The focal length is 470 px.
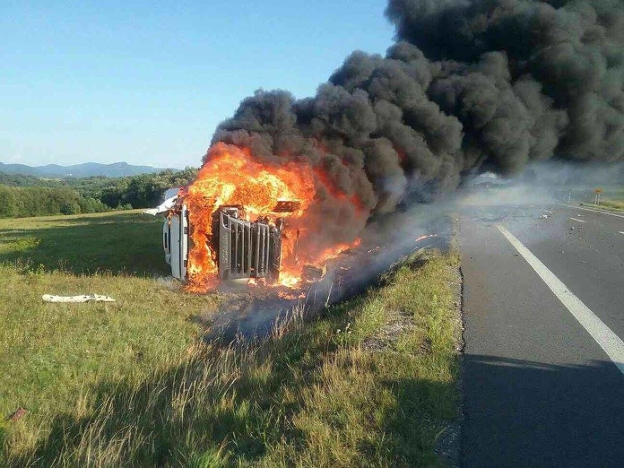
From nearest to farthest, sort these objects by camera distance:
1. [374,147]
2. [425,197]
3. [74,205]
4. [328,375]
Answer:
[328,375]
[374,147]
[425,197]
[74,205]

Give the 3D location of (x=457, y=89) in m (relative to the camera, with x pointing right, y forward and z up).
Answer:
(4.03, 13.11, 3.99)

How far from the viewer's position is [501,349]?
5.61 meters

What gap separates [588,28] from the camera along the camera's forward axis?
14.9 m

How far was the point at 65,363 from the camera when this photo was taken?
6984mm

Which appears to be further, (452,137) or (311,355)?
(452,137)

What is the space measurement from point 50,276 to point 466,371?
10781 millimetres

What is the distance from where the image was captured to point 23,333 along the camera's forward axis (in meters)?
7.82

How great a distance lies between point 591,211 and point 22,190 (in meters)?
61.5

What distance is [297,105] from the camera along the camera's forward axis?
11.8 meters

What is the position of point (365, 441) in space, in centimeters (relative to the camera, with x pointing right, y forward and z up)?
(42, 374, -163)

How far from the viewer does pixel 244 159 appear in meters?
10.3

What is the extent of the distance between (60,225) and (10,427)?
27.4 metres

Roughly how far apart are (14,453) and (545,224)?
19796 mm

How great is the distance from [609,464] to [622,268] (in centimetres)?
851

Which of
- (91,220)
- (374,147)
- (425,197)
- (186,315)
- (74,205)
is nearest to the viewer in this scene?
(186,315)

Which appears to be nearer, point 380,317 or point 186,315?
point 380,317

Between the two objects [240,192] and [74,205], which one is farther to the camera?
[74,205]

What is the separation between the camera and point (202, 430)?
4637mm

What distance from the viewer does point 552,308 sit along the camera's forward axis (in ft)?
24.0

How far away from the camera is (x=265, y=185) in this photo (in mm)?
10625

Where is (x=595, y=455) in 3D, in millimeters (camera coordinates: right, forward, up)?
(2116, 3535, -1654)

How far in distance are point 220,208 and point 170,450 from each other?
614 centimetres
